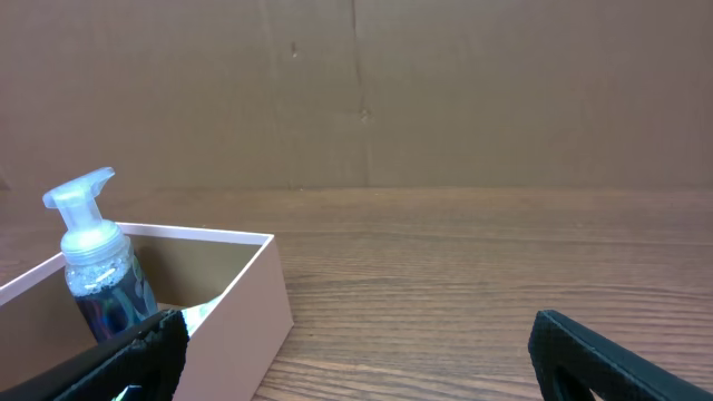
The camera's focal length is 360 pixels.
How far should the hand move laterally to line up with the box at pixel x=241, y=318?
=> Left 8.4 cm.
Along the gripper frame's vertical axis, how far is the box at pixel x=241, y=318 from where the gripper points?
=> Down 12.0 cm.
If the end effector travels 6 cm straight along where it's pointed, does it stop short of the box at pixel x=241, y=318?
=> Yep.
